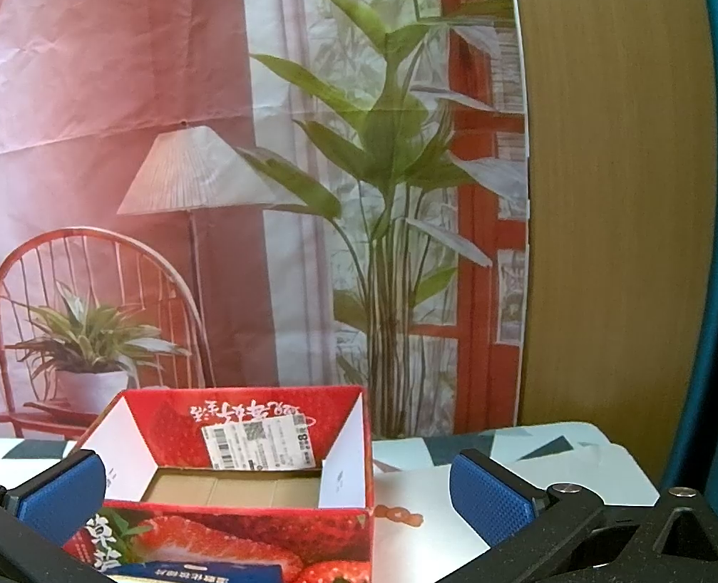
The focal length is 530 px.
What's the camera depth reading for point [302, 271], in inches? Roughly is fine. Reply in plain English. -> That's 31in.
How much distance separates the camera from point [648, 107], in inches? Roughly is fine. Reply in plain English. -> I'd say 24in.
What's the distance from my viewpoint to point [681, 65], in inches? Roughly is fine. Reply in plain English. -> That's 22in.
